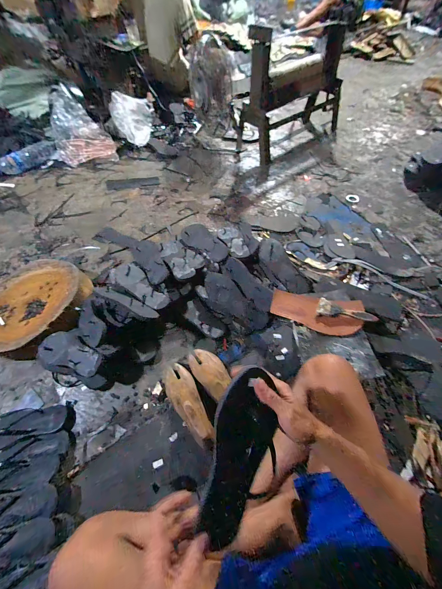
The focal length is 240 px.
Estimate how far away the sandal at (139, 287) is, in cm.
78.4
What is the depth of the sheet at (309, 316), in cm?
68.3
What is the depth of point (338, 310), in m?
0.641
